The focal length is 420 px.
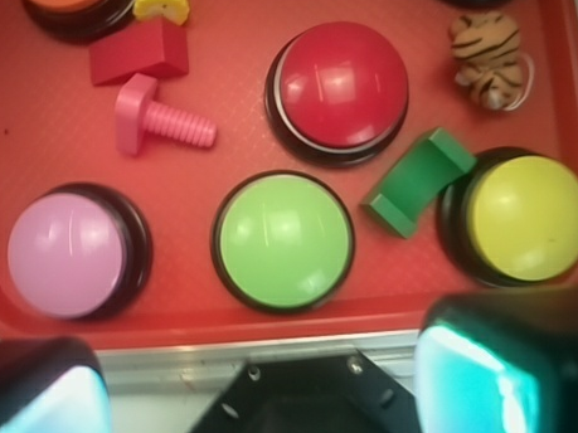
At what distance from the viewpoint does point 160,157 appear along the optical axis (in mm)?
260

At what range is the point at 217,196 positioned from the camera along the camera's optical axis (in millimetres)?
260

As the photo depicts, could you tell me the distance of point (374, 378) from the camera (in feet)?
0.794

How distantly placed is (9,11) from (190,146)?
6.22 inches

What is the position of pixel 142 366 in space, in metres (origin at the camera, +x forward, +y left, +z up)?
(0.253, 0.091, -0.094)

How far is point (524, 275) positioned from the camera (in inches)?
9.20

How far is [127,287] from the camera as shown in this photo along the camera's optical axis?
24.4 cm

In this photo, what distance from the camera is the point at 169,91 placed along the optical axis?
260 millimetres

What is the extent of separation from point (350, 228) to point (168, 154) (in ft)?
0.403

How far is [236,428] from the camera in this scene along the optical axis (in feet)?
0.783

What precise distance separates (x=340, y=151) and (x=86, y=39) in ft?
0.582

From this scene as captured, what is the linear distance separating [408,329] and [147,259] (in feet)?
0.541

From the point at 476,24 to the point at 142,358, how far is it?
0.280 meters

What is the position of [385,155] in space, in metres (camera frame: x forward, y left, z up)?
(0.264, -0.061, 0.038)

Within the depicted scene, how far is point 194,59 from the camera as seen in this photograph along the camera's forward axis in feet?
0.858

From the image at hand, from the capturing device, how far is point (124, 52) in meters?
0.247

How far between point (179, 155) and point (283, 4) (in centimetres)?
11.9

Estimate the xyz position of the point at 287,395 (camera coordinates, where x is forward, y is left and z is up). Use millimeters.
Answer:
(239, 0, -104)
